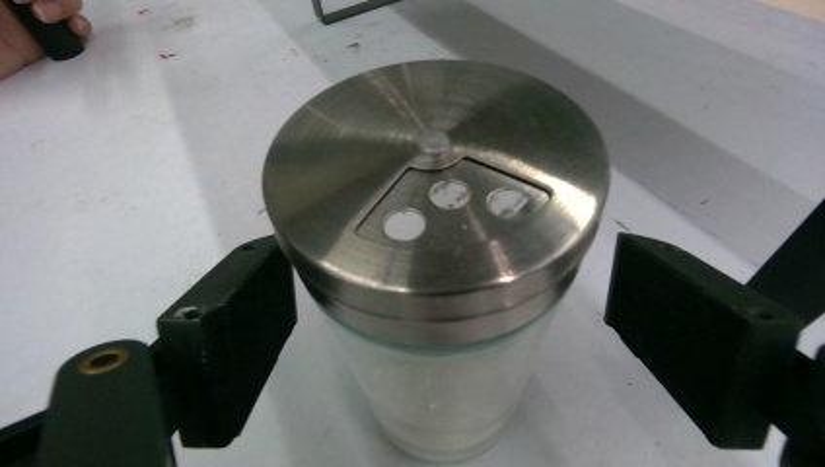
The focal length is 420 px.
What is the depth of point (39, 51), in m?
0.311
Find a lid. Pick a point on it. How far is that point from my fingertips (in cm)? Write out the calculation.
Where the fingertips would meet: pixel (445, 257), depth ≈ 11.2 cm
Lid: pixel (436, 170), depth ≈ 5.7 cm
Ahead = object depth - fingertip depth = 5.7 - 11.2 = -5.5 cm
Right of the fingertips ≈ -0.5 cm
Down from the fingertips ≈ -1.5 cm
Distance = sqrt(ahead^2 + right^2 + down^2) = sqrt((-5.5)^2 + (-0.5)^2 + (-1.5)^2) = 5.7 cm
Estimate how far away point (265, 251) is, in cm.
8.3
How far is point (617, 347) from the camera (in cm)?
14.2
